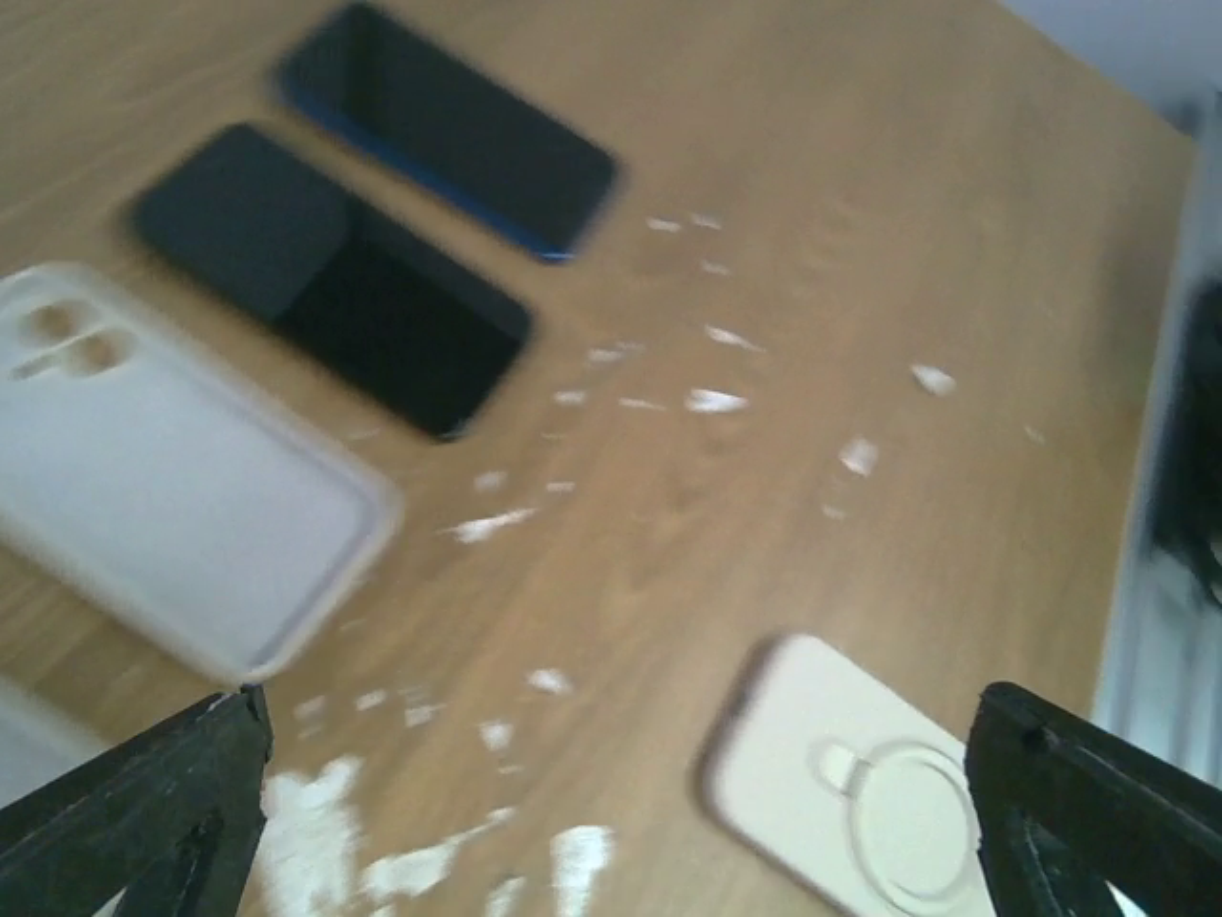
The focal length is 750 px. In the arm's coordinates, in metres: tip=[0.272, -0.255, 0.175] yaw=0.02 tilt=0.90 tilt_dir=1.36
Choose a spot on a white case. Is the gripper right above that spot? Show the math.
White case: pixel (163, 486)
Where the gripper would land: (473, 775)
Gap right in the image ≈ -0.107 m
Gap up in the image ≈ 0.086 m
Image right, in the arm's axes = (cos(yaw), sin(yaw)) = (cos(0.02), sin(0.02)) = (1.000, 0.020)
Image up, in the arm's axes = (-sin(yaw), cos(yaw)) = (-0.020, 1.000)
Move = gap right * image right + gap up * image up = -0.107 * (1.000, 0.020) + 0.086 * (-0.020, 1.000) = (-0.109, 0.084) m
Goal = tip + move = (0.272, -0.255) + (-0.109, 0.084) = (0.163, -0.171) m
Length of the move = sqrt((-0.109)^2 + 0.084^2) = 0.138 m
Lined up (within 0.02 m)? 0.138 >= 0.02, so no
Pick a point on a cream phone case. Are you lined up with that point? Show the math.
Cream phone case: pixel (829, 774)
Where the gripper would land: (473, 775)
Gap right in the image ≈ 0.126 m
Gap up in the image ≈ -0.001 m
Image right, in the arm's axes = (cos(yaw), sin(yaw)) = (cos(0.02), sin(0.02)) = (1.000, 0.020)
Image up, in the arm's axes = (-sin(yaw), cos(yaw)) = (-0.020, 1.000)
Move = gap right * image right + gap up * image up = 0.126 * (1.000, 0.020) + (-0.001) * (-0.020, 1.000) = (0.126, 0.002) m
Goal = tip + move = (0.272, -0.255) + (0.126, 0.002) = (0.398, -0.253) m
Length of the move = sqrt(0.126^2 + 0.002^2) = 0.126 m
Lined up (within 0.02 m)? 0.126 >= 0.02, so no
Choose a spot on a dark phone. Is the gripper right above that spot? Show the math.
Dark phone: pixel (287, 243)
Where the gripper would land: (473, 775)
Gap right in the image ≈ -0.083 m
Gap up in the image ≈ 0.184 m
Image right, in the arm's axes = (cos(yaw), sin(yaw)) = (cos(0.02), sin(0.02)) = (1.000, 0.020)
Image up, in the arm's axes = (-sin(yaw), cos(yaw)) = (-0.020, 1.000)
Move = gap right * image right + gap up * image up = -0.083 * (1.000, 0.020) + 0.184 * (-0.020, 1.000) = (-0.087, 0.182) m
Goal = tip + move = (0.272, -0.255) + (-0.087, 0.182) = (0.185, -0.073) m
Length of the move = sqrt((-0.087)^2 + 0.182^2) = 0.202 m
Lined up (within 0.02 m)? 0.202 >= 0.02, so no
